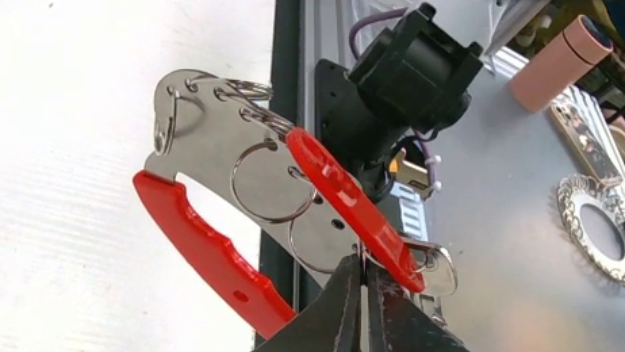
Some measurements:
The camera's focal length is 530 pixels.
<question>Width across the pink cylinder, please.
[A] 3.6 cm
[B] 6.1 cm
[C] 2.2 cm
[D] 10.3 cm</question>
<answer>B</answer>
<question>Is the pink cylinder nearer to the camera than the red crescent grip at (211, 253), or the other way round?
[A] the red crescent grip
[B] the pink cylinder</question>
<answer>A</answer>
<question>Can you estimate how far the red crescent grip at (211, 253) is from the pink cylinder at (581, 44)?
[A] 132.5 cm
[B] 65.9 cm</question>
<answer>B</answer>
